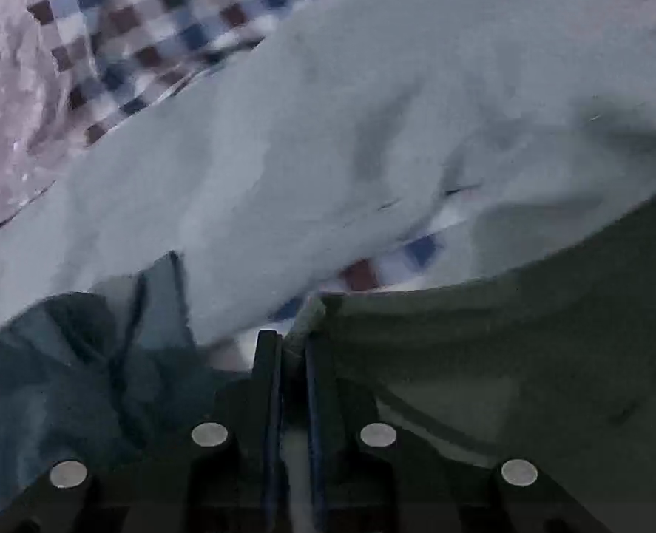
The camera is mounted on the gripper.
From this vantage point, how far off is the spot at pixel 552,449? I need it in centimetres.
Approximately 20.9 centimetres.
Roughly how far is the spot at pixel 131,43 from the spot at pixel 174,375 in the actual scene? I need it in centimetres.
Somewhere around 30.9 centimetres.
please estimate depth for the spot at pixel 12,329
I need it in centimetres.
Around 22.6 centimetres.
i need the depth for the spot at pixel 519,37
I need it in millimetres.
About 352 millimetres from the camera.
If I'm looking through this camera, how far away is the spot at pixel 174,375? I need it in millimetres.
It's 252 millimetres away.
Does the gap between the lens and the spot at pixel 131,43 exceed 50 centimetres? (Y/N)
N.
